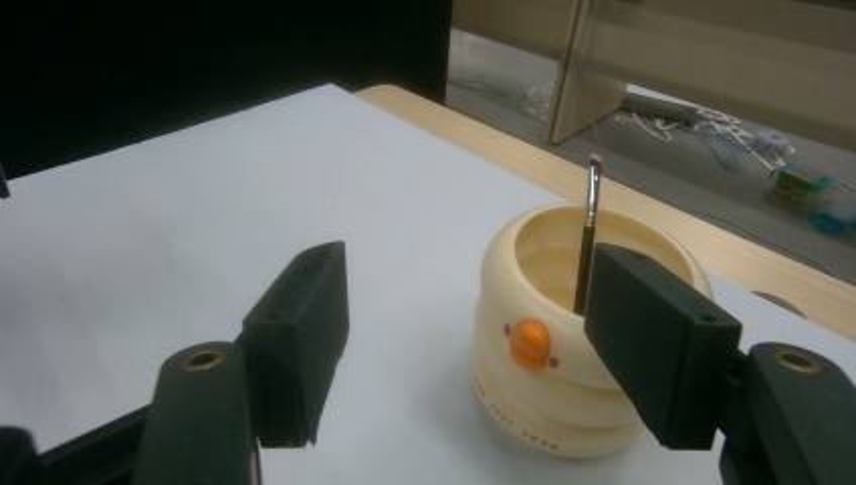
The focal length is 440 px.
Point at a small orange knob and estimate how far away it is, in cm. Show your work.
Position in the image: (529, 334)
Edge pixels: (511, 344), (550, 344)
Size in the image = 550 - 511 = 39 px
Actual size ≈ 1.6 cm
Distance from the camera = focal length * actual size / size in the image = 440 * 1.6 / 39 = 18.1 cm
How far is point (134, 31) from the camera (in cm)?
68.9
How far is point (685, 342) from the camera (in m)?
0.069
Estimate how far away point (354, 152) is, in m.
0.459
